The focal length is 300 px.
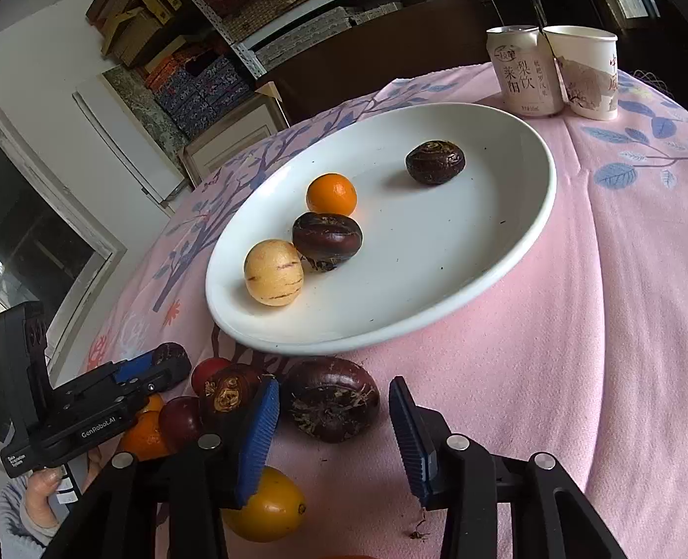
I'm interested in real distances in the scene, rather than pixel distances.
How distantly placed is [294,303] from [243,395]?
0.079m

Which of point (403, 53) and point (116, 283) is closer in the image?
point (403, 53)

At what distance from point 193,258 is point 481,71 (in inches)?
19.08

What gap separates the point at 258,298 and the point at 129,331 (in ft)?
0.952

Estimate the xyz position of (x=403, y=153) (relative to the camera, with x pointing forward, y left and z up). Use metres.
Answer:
(0.256, -0.054, 0.115)

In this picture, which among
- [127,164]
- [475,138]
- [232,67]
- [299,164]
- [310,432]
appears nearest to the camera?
[310,432]

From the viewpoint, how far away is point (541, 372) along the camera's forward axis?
0.102 m

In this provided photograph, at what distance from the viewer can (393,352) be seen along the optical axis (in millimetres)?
145

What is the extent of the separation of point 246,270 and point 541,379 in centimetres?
16.5

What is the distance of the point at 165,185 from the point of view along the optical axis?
1.313 metres

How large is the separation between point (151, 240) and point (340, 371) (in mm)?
1484

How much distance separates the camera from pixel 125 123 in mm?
1068

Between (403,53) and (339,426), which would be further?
(403,53)

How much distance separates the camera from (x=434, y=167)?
191mm

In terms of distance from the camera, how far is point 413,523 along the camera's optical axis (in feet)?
0.284

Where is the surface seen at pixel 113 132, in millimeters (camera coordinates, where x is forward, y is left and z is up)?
(1022, 1090, 748)

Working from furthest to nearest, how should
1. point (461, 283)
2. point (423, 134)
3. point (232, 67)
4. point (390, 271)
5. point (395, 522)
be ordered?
point (232, 67) → point (423, 134) → point (390, 271) → point (461, 283) → point (395, 522)

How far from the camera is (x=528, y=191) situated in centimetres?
14.0

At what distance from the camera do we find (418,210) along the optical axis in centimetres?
19.5

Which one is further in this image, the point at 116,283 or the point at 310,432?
the point at 116,283

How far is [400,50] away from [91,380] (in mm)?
1138

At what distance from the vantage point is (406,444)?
0.273ft

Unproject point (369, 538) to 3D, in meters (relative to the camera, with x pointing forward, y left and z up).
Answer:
(0.089, -0.011, -0.103)
